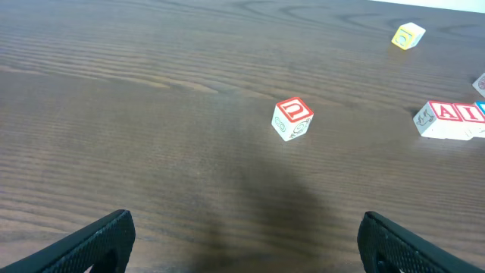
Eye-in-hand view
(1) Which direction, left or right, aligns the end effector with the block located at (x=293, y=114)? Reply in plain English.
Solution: Right, no doubt.
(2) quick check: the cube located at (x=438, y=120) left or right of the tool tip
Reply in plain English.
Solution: Hmm, right.
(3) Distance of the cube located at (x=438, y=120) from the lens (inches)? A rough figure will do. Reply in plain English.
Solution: 11 inches or so.
